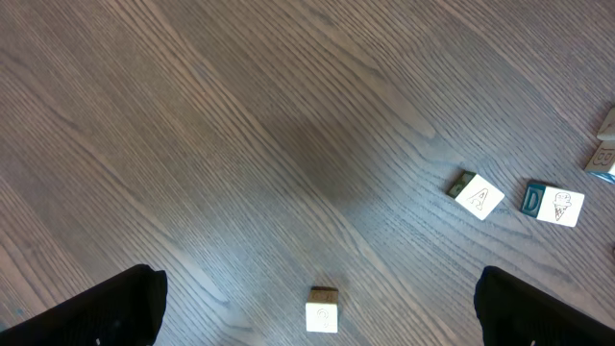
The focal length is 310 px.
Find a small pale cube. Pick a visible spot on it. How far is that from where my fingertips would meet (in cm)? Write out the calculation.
Where the fingertips would meet: pixel (305, 284), depth ≈ 9.5 cm
Small pale cube: pixel (321, 306), depth ≈ 30.3 cm
Forward = object depth − fingertip depth = 30.3 − 9.5 = 20.8 cm
Right of the fingertips ≈ 1.4 cm
Down from the fingertips ≈ 9.4 cm
Straight-line distance = √(forward² + right² + down²) = √(20.8² + 1.4² + 9.4²) = 22.9 cm
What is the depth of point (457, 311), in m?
0.313
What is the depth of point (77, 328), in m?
0.063
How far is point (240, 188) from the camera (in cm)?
33.6
